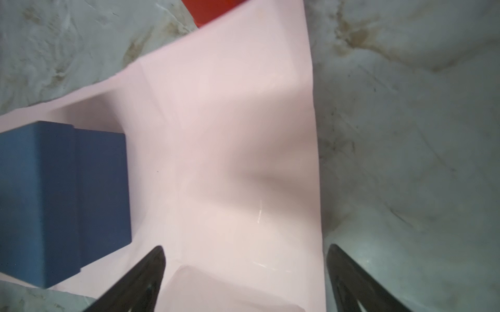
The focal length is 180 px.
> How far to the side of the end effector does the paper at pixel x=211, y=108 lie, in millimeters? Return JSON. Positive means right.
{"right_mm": -31}
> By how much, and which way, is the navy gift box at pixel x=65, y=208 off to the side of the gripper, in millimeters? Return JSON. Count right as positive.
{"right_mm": -159}
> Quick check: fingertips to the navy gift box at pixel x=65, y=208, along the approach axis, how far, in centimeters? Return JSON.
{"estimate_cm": 5.8}
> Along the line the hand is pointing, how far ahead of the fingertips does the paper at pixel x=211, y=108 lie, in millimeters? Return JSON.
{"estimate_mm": 103}
